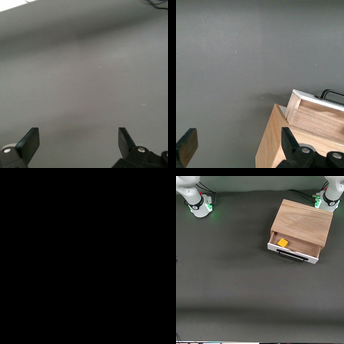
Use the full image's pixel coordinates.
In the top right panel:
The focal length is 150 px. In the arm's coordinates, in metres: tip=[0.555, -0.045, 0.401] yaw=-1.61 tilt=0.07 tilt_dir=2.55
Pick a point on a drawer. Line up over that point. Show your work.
Drawer: pixel (323, 118)
Going straight down, the gripper lands at: (250, 83)
Offset right in the picture ≈ 0.232 m
Offset up in the picture ≈ -0.095 m
Picture right, in the arm's axes = (cos(yaw), sin(yaw)) = (cos(-1.61), sin(-1.61)) = (-0.039, -0.999)
Picture up, in the arm's axes = (-sin(yaw), cos(yaw)) = (0.999, -0.039)
Move = offset right * picture right + offset up * picture up = 0.232 * (-0.039, -0.999) + (-0.095) * (0.999, -0.039) = (-0.104, -0.228) m
Target = tip + move = (0.555, -0.045) + (-0.104, -0.228) = (0.451, -0.273) m
Length of the move = sqrt((-0.104)^2 + (-0.228)^2) = 0.251 m
Lined up to begin with (within 0.02 m)? 0.251 >= 0.02, so no
